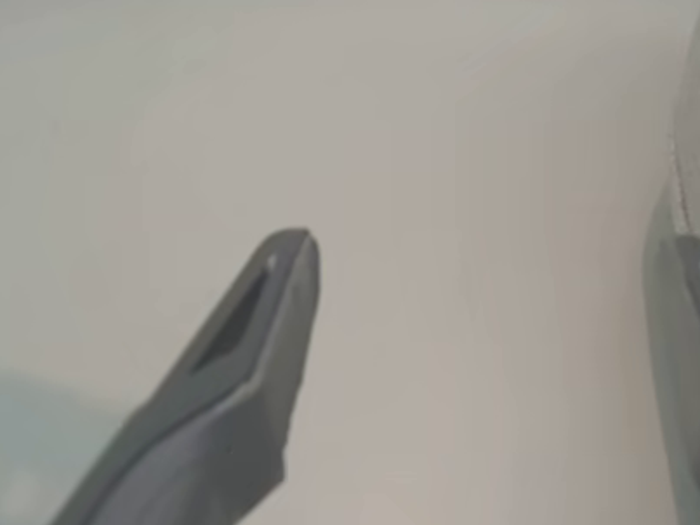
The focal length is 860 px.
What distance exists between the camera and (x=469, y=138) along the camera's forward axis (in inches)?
18.25

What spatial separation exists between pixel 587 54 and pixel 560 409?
0.709ft

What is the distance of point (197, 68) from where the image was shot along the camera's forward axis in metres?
0.513

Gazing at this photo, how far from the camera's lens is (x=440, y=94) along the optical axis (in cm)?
48.1

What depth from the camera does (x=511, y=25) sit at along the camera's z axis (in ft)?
1.639

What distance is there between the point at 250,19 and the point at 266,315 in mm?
464

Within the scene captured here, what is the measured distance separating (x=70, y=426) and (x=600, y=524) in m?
0.242

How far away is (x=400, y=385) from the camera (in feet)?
1.319

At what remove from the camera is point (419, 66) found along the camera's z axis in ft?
1.619

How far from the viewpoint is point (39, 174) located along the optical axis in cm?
48.9

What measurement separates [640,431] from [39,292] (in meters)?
0.301

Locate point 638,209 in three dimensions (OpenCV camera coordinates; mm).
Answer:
(150, -27, 429)

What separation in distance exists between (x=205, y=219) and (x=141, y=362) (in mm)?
81

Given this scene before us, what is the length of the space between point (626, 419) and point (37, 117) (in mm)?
365

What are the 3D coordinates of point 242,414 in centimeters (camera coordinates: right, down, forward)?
(-1.0, 1.4, 8.4)

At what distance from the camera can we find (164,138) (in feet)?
1.610

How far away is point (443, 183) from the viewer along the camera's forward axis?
1.484 ft

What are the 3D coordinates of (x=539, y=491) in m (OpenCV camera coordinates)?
(0.083, 0.099, 0.371)
